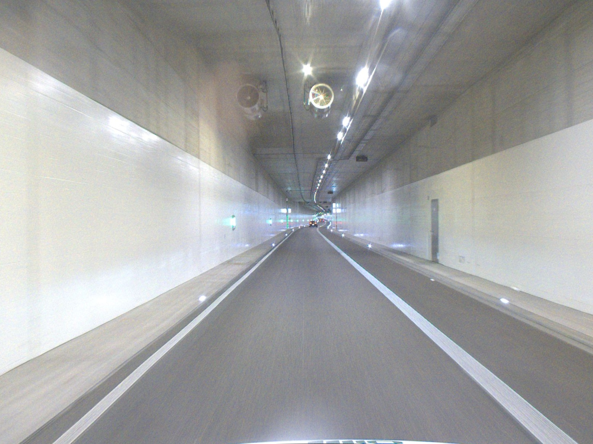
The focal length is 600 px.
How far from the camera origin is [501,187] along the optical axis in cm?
1402

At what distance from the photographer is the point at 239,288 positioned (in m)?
14.0

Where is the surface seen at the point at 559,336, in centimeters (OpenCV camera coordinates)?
(359, 149, 801)

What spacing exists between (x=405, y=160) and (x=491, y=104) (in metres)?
13.0

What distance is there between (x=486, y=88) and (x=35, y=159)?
11.7 metres

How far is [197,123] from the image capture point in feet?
53.9

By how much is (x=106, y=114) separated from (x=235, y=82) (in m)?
11.6

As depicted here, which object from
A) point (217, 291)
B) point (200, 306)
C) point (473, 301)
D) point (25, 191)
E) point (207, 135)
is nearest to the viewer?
point (25, 191)

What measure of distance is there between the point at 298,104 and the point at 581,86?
15.5m

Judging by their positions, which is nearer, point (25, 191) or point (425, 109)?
point (25, 191)

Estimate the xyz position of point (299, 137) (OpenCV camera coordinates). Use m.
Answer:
(0.14, -4.07, 30.27)

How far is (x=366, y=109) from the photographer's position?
18.7m

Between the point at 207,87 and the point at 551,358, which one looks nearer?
the point at 551,358

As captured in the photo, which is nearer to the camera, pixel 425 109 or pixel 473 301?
pixel 473 301

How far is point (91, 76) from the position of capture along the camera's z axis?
8.26m

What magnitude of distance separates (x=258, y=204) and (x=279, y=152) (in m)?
4.75

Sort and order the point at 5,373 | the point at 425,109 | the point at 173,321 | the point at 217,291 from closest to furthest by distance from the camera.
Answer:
1. the point at 5,373
2. the point at 173,321
3. the point at 217,291
4. the point at 425,109

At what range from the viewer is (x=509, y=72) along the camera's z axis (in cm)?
1338

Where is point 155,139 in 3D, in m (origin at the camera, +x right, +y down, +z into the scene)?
(-2.71, -1.52, 11.64)

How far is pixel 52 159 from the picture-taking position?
7.00m

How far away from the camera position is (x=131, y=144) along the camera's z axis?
10029mm

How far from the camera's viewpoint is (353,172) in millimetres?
45967

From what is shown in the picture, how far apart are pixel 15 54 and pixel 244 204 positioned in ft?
72.4
